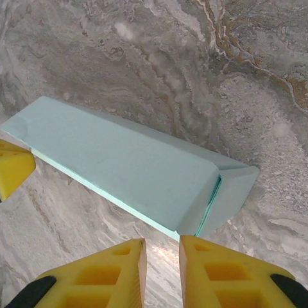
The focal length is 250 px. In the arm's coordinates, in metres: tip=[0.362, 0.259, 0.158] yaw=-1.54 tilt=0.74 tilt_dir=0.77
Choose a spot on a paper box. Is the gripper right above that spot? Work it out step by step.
Paper box: at (128, 163)
Going straight down, the gripper lands at: (205, 227)
Gap right in the image ≈ -0.035 m
Gap up in the image ≈ 0.034 m
Image right, in the arm's axes = (cos(yaw), sin(yaw)) = (cos(-1.54), sin(-1.54)) = (0.031, -1.000)
Image up, in the arm's axes = (-sin(yaw), cos(yaw)) = (1.000, 0.031)
Move = gap right × image right + gap up × image up = -0.035 × (0.031, -1.000) + 0.034 × (1.000, 0.031) = (0.033, 0.036) m
Goal = tip + move = (0.362, 0.259) + (0.033, 0.036) = (0.395, 0.295) m
Distance to move = √(0.033² + 0.036²) = 0.049 m
Lined up (within 0.02 m)? 0.049 ≥ 0.02, so no
